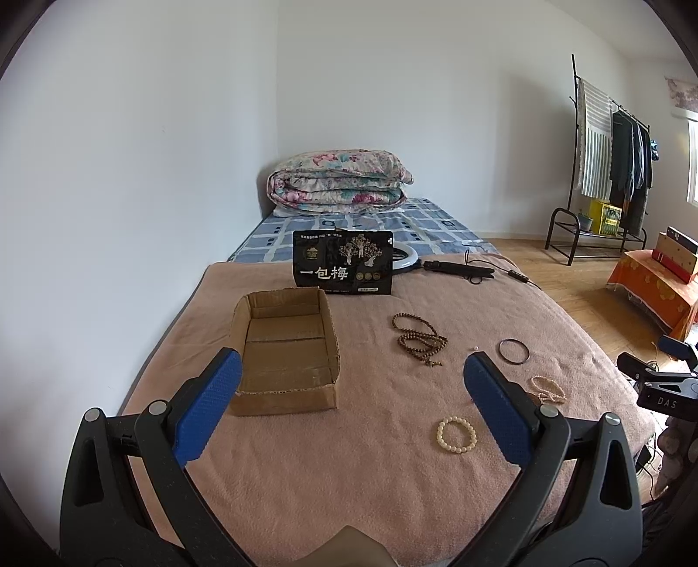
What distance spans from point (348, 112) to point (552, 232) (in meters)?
1.999

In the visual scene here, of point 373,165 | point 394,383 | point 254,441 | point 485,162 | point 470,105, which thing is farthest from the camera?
point 485,162

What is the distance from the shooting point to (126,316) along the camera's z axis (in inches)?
14.72

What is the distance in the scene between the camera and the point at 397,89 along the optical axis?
1.486m

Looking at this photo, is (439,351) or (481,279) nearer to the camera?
(439,351)

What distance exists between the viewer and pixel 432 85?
1469 millimetres

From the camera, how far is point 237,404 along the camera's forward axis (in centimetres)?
31.8

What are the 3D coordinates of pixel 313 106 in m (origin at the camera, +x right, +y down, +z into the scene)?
(-0.238, -1.111, 1.517)

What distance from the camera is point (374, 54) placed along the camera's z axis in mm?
1356

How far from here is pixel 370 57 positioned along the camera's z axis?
4.482ft

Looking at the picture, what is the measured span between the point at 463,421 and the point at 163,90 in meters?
0.875

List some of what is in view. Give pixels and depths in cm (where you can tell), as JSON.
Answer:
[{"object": "cream bead bracelet", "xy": [457, 435]}, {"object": "empty cardboard tray", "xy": [284, 349], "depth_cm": 46.5}, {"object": "pearl strand", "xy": [549, 389]}, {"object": "black snack bag", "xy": [343, 264], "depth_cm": 63.1}, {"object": "folded quilt", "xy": [338, 183], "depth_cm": 131.0}, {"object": "dark bangle", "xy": [514, 351]}]

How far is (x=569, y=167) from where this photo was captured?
1.698 metres

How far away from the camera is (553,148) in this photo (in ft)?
5.362

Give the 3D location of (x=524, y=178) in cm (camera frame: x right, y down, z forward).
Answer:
(143.9, -79.5, 177.7)

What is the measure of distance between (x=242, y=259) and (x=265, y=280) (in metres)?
0.231

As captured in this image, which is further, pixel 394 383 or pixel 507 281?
pixel 507 281

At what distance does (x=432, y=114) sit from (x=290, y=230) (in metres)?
1.308
